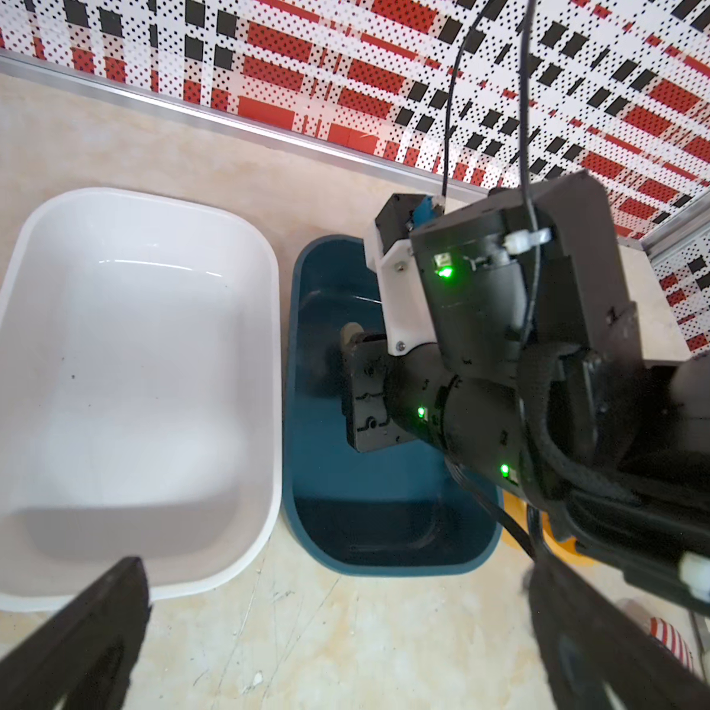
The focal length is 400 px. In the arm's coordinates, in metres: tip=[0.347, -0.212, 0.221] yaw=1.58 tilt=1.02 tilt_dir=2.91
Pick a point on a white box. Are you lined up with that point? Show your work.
White box: at (131, 368)
Going straight down, the gripper lands at: (226, 583)
Gap right in the picture ≈ -0.087 m
Gap up in the picture ≈ 0.133 m
Picture right, in the arm's axes = (cos(yaw), sin(yaw)) = (cos(1.58), sin(1.58)) = (-0.009, 1.000)
Picture up, in the arm's axes = (-sin(yaw), cos(yaw)) = (-1.000, -0.009)
Move = gap right * picture right + gap up * picture up = -0.087 * (-0.009, 1.000) + 0.133 * (-1.000, -0.009) = (-0.132, -0.088) m
Target = tip + move = (0.347, -0.212) + (-0.132, -0.088) = (0.215, -0.300) m
Distance to move = sqrt((-0.132)^2 + (-0.088)^2) = 0.159 m
Lined up (within 0.02 m)? 0.159 >= 0.02, so no
